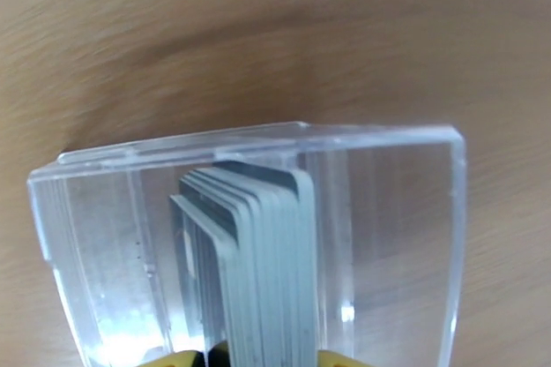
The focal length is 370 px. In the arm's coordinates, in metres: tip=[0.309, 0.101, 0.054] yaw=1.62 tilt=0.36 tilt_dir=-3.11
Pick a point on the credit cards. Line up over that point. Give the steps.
Credit cards: at (259, 265)
Spot straight below the gripper: (270, 291)
Error right in the picture ≈ -0.002 m
Error up in the picture ≈ 0.037 m
Picture right, in the arm's axes = (cos(yaw), sin(yaw)) = (cos(1.62), sin(1.62)) = (-0.049, 0.999)
Picture up, in the arm's axes = (-sin(yaw), cos(yaw)) = (-0.999, -0.049)
Move = error right × picture right + error up × picture up = -0.002 × (-0.049, 0.999) + 0.037 × (-0.999, -0.049) = (-0.037, -0.004) m
New position = tip + move = (0.309, 0.101) + (-0.037, -0.004) = (0.272, 0.097) m
Length of the move = √((-0.037)² + (-0.004)²) = 0.037 m
Lined up to begin with (within 0.02 m)? 0.037 ≥ 0.02, so no
